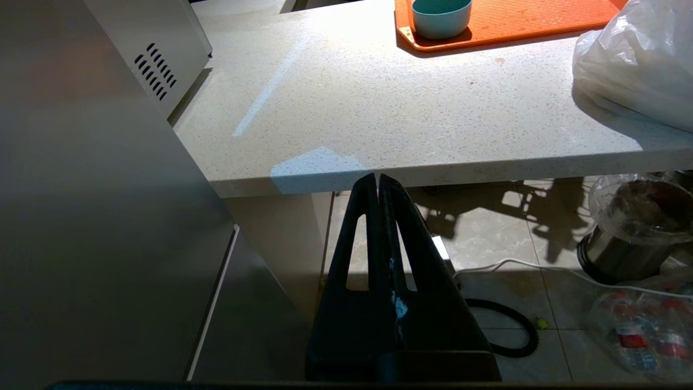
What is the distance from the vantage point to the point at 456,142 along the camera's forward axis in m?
0.479

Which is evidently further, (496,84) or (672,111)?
(496,84)

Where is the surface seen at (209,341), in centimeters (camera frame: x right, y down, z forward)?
(-17.3, 17.9, 44.1)

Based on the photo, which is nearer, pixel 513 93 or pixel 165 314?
pixel 165 314

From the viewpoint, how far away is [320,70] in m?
0.709

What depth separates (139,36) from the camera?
0.535m

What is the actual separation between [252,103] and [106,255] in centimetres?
44.6

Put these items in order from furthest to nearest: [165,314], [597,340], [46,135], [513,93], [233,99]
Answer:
1. [597,340]
2. [233,99]
3. [513,93]
4. [165,314]
5. [46,135]

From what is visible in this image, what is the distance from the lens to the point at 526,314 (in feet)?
3.540

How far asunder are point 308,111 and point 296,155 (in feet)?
0.369

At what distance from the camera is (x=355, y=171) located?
1.602 feet

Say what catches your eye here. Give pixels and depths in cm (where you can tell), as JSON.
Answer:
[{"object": "cable", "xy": [533, 335]}, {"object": "metal pot", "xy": [633, 239], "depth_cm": 90.4}]

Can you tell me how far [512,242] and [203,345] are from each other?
112.0 cm

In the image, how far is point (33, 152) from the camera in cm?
25.2

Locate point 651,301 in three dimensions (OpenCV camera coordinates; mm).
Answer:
(828, 279, 949)

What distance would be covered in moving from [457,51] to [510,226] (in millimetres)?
857

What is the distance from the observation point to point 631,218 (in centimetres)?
92.0

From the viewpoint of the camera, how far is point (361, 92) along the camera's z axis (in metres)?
0.619
